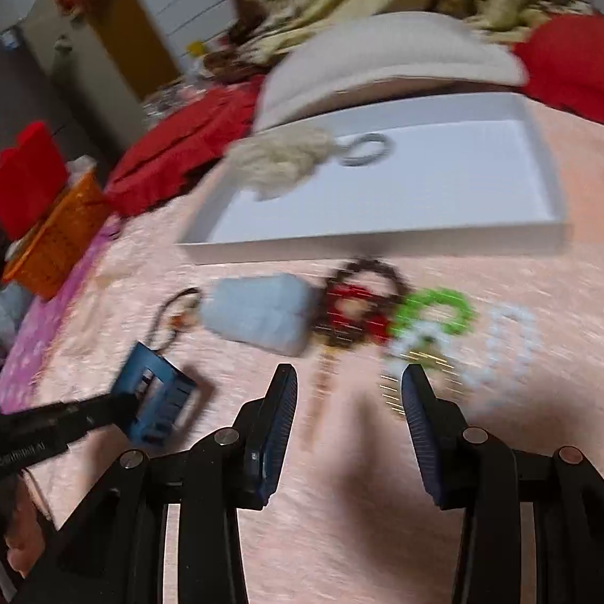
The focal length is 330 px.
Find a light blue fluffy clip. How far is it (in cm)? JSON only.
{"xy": [268, 312], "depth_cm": 19.6}
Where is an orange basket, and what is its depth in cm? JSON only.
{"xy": [74, 222], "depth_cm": 49.9}
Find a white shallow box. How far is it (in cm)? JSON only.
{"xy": [468, 181], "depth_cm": 25.1}
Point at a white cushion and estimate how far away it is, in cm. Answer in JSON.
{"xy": [398, 54], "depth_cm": 32.6}
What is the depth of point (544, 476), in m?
0.061
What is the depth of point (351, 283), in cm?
22.6
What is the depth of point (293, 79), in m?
0.395
